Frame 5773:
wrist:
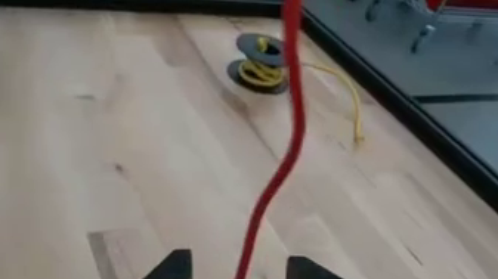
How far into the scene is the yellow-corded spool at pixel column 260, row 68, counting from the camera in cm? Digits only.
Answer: 50.2
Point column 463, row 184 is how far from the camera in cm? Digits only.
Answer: 47.3
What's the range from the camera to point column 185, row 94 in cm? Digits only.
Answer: 46.2
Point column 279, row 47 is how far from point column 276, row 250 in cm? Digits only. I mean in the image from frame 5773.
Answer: 25.8
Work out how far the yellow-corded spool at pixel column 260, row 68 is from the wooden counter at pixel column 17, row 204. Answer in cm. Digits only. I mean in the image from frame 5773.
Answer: 28.6
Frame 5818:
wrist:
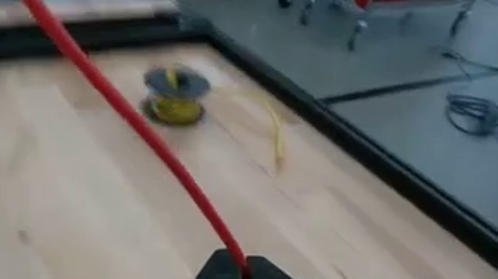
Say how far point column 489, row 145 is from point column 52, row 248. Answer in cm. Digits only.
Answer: 236.9
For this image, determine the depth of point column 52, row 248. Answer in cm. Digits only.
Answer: 31.2
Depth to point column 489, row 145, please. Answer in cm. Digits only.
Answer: 233.4
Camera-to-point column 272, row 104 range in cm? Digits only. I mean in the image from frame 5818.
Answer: 56.0
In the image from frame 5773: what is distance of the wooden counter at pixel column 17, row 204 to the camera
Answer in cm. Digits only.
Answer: 29.5
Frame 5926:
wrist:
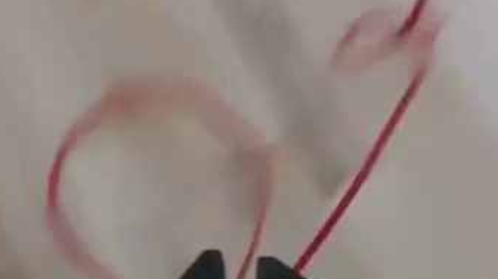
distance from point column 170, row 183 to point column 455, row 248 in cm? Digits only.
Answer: 12.0
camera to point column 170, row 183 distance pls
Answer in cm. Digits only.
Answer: 18.1
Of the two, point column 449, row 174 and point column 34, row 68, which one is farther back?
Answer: point column 449, row 174
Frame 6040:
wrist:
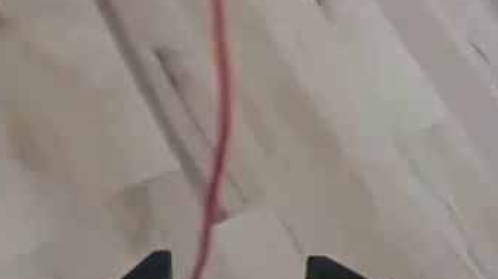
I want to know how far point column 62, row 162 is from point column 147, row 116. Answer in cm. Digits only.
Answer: 4.7
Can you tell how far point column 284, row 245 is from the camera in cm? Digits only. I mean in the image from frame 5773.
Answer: 33.8
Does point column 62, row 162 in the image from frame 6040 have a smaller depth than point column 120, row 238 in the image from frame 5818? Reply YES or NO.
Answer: YES
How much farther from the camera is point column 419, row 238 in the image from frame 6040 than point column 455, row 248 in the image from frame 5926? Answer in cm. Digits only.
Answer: 5.1
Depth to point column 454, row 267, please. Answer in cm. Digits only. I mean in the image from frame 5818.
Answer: 38.6
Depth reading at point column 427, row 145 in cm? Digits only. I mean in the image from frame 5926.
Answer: 22.1
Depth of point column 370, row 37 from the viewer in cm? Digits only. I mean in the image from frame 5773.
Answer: 299.5
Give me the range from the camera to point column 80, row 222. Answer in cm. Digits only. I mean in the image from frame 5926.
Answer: 16.5
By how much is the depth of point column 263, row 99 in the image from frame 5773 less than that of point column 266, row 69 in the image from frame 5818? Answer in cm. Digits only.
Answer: 10.1
